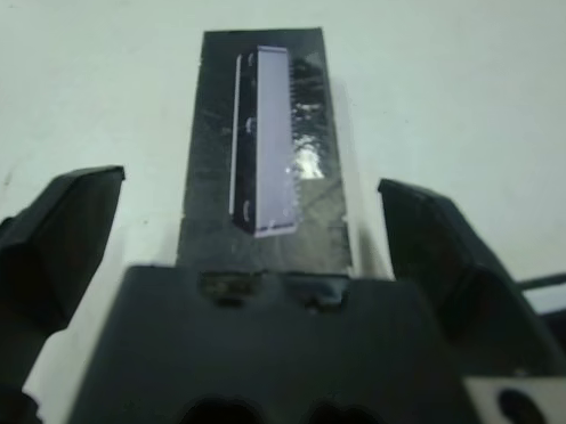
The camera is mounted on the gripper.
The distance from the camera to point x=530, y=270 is 13.4cm.
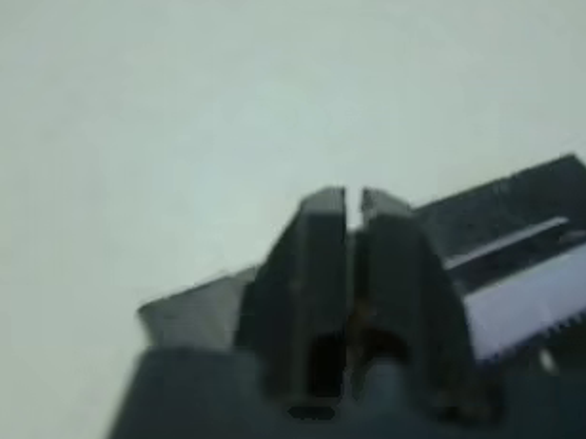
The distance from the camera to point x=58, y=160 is 14.5cm.
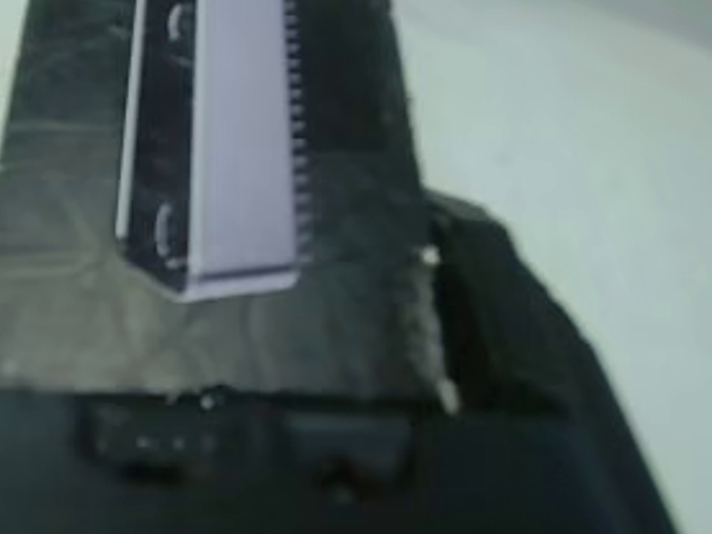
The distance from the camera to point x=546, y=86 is 28.5cm.
